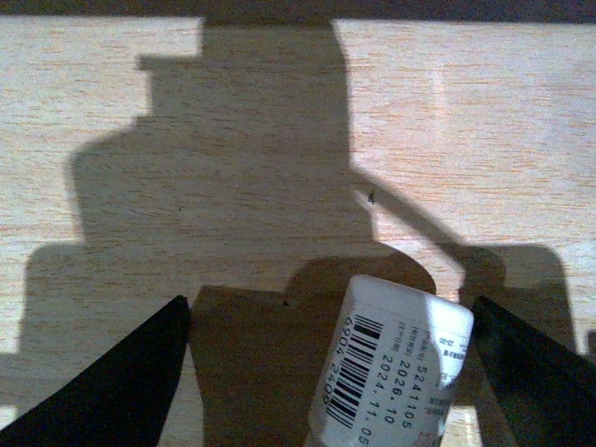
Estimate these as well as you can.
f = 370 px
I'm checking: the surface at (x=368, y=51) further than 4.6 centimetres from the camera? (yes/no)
Yes.
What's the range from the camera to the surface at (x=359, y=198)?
10.7 centimetres or so.
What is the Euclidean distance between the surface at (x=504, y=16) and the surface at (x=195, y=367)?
13.9 centimetres or so.
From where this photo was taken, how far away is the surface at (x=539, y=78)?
That's 11.1 centimetres.
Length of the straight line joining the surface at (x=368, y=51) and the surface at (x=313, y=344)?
8.8 centimetres
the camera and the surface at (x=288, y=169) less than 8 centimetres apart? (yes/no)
No.
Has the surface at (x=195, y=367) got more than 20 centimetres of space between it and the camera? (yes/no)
No.
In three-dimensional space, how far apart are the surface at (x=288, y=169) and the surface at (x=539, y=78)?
Straight line: 8.1 centimetres.
